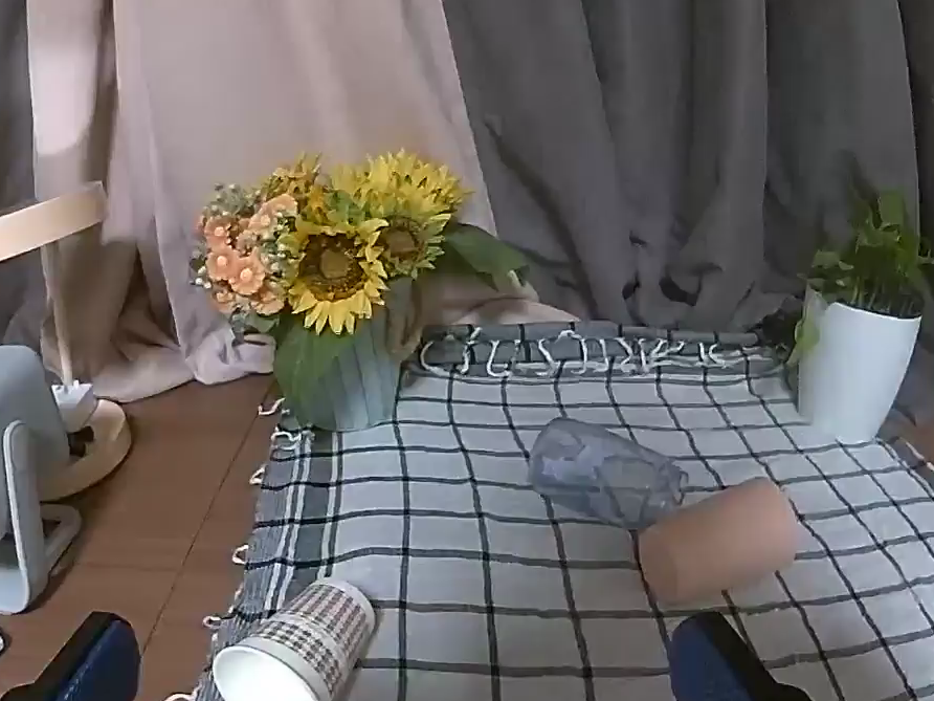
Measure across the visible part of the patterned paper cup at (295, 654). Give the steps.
True size ≈ 6.1 cm
Edge pixels: (250, 632), (346, 679)
Size in the image = √((346 − 250)² + (679 − 632)²) = 107 px
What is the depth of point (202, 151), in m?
0.625
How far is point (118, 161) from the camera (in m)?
0.692
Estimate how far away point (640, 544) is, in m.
0.448
